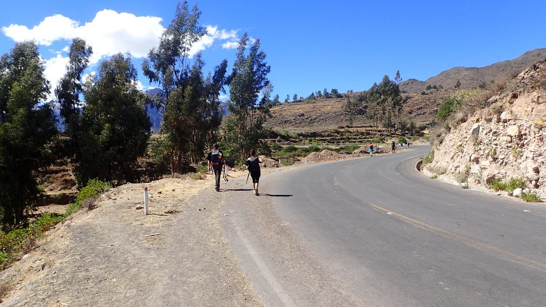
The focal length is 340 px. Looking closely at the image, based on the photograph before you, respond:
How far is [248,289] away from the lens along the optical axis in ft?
15.1

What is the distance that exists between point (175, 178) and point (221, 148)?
16626mm

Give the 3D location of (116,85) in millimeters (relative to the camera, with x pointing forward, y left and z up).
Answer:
(26359, 12266, 5356)

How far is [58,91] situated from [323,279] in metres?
29.4

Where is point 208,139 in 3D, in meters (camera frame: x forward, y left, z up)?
(35.78, 6.91, 1.45)

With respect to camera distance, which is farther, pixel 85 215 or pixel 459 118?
pixel 459 118

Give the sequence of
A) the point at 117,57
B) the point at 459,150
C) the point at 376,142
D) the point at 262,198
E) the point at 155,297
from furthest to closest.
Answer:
the point at 376,142 > the point at 117,57 > the point at 459,150 > the point at 262,198 > the point at 155,297

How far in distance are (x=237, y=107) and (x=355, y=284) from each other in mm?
28128

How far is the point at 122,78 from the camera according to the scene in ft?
88.9

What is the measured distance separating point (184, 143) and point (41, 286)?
77.7 feet

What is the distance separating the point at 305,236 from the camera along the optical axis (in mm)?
7008

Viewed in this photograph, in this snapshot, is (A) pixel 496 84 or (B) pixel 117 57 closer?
(A) pixel 496 84

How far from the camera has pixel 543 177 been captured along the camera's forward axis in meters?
11.1

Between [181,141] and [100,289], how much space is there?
23979 millimetres

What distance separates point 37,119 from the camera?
22.7 m

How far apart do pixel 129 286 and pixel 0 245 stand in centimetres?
749

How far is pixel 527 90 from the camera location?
14211 mm

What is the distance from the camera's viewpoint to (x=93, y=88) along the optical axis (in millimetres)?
25844

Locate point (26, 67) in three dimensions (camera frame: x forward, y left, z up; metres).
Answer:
(24.22, 17.77, 6.23)

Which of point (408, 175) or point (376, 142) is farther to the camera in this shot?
point (376, 142)

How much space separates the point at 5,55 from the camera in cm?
2411

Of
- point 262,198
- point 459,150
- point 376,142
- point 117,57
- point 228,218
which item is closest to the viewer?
point 228,218

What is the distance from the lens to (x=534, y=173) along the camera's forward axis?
11344 millimetres
